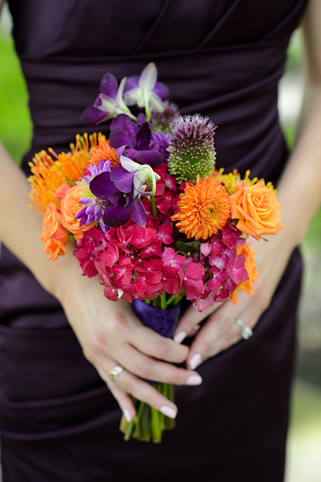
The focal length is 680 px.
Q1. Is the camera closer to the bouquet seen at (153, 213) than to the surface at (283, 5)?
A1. Yes.

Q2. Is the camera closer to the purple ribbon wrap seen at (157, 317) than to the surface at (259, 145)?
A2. Yes.

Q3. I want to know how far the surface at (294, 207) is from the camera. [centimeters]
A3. The camera is 83.1 centimeters from the surface at (294, 207).

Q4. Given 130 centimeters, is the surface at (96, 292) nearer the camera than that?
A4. Yes.

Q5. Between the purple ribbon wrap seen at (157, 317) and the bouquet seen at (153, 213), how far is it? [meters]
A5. Approximately 0.153 meters.

